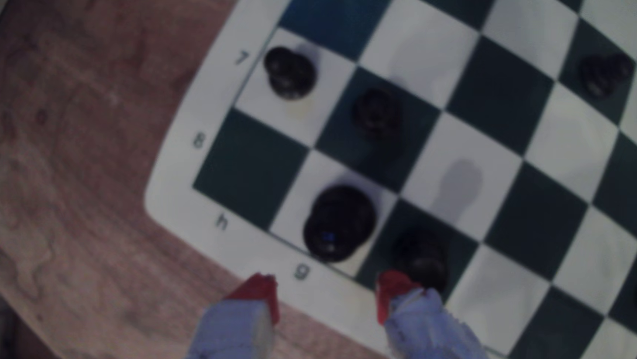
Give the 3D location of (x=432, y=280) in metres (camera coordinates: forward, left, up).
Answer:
(0.133, -0.035, -0.031)

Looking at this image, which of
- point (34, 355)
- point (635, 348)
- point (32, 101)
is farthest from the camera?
point (34, 355)

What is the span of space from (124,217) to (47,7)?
0.13m

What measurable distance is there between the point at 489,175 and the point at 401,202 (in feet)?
0.12

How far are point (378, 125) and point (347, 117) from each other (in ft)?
0.08

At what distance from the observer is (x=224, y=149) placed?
17.5cm

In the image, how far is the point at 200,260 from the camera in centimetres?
17.8

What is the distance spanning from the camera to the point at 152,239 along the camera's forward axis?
181 mm

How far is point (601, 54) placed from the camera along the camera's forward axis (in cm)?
15.3

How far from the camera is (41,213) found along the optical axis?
0.623ft

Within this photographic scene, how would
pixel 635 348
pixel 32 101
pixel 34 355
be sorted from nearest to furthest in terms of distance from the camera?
pixel 635 348, pixel 32 101, pixel 34 355

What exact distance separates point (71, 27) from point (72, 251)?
0.11 m

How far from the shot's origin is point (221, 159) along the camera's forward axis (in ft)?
0.57

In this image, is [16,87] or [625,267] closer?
[625,267]

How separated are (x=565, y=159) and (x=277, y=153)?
0.375 ft

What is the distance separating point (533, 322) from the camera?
161mm

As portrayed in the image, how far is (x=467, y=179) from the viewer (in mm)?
163

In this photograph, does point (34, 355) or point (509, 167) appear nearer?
point (509, 167)

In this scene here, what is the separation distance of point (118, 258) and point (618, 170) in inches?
8.75

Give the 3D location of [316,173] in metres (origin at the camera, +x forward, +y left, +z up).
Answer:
(0.170, 0.001, 0.002)

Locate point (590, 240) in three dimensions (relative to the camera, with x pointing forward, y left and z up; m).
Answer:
(0.157, -0.112, -0.025)

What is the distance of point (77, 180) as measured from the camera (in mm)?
186

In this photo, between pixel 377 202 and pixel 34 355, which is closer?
pixel 377 202
